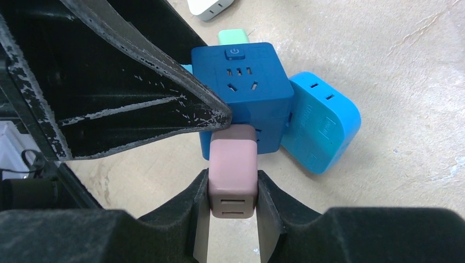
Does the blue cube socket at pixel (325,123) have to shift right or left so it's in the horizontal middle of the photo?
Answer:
left
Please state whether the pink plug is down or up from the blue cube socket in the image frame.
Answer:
down
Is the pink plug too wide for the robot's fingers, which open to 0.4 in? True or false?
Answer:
true
